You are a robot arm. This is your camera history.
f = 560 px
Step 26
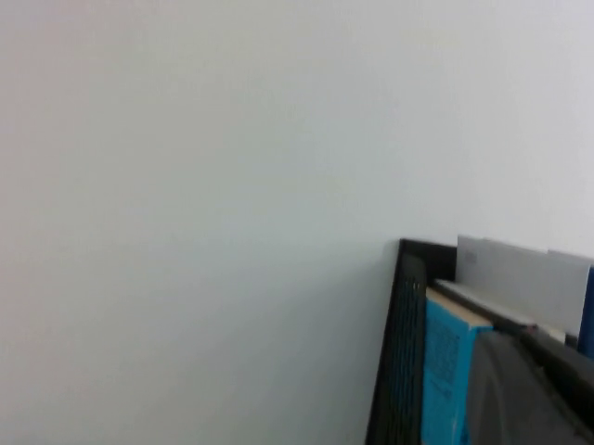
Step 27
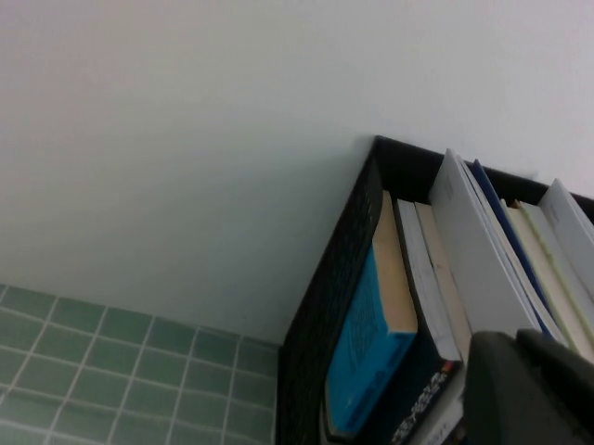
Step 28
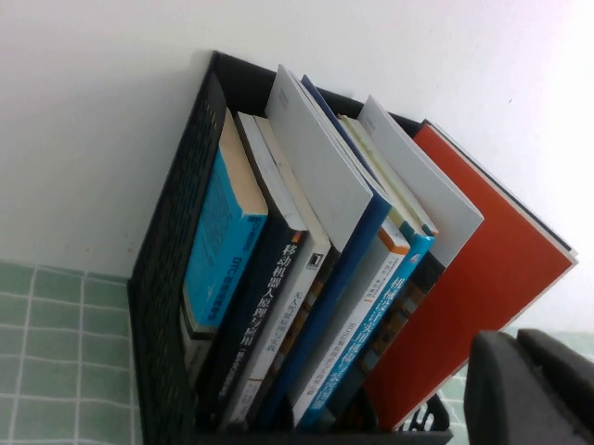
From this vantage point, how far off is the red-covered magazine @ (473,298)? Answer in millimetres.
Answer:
From where the picture was taken, the red-covered magazine @ (473,298) is about 484 mm away.
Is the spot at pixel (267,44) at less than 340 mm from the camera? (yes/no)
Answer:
no
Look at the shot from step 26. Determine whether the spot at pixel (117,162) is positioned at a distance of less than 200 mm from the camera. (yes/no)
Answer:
no
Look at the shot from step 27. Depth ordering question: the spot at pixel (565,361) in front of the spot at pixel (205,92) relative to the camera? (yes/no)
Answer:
yes
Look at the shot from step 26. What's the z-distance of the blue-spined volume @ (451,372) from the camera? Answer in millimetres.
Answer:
The depth of the blue-spined volume @ (451,372) is 451 mm.
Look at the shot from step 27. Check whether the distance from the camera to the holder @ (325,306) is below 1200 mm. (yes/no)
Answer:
yes
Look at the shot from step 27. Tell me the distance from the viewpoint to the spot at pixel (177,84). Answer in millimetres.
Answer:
Judging by eye, the spot at pixel (177,84) is 485 mm from the camera.
